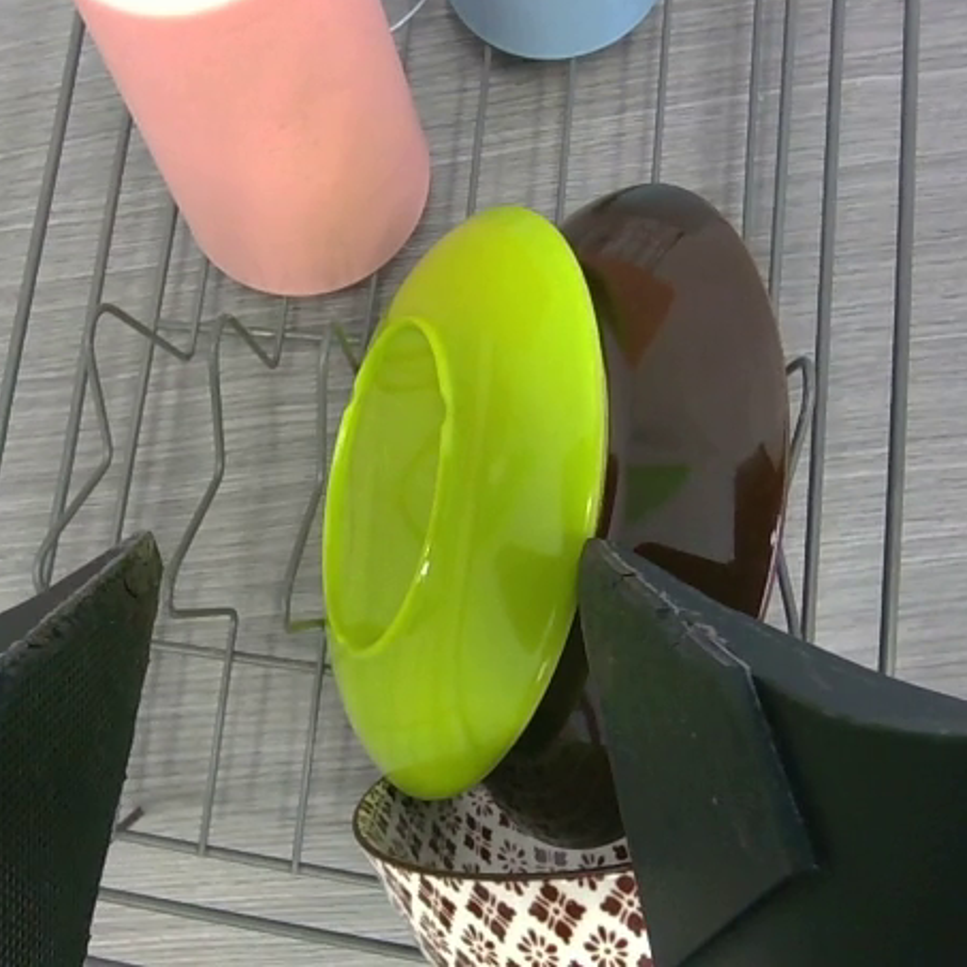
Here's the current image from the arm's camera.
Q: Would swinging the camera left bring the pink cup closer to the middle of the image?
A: yes
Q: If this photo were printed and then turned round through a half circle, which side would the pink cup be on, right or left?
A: right
